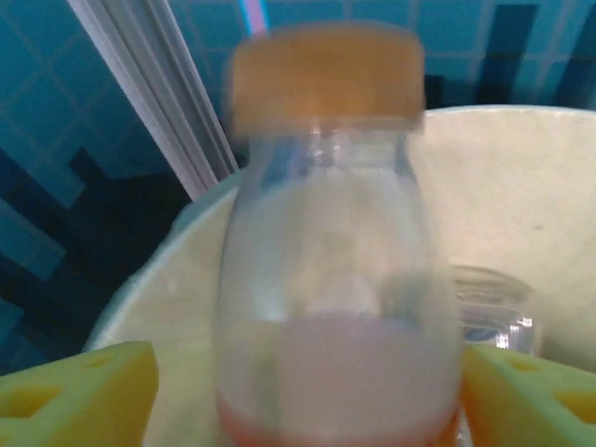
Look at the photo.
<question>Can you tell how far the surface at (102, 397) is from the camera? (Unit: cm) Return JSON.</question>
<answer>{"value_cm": 7.1}</answer>
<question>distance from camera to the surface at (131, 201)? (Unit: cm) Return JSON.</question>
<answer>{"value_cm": 30.9}</answer>
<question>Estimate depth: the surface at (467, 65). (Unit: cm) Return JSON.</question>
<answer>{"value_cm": 23.7}</answer>
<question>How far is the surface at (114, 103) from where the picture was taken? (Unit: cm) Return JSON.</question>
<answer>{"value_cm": 27.5}</answer>
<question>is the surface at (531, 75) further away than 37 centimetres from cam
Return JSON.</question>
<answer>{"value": false}</answer>
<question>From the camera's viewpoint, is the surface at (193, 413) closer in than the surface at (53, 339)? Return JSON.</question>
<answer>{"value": true}</answer>
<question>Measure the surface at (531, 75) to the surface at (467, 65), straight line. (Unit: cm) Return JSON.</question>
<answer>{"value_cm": 3.7}</answer>
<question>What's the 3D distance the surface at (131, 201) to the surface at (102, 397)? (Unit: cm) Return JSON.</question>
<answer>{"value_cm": 26.0}</answer>
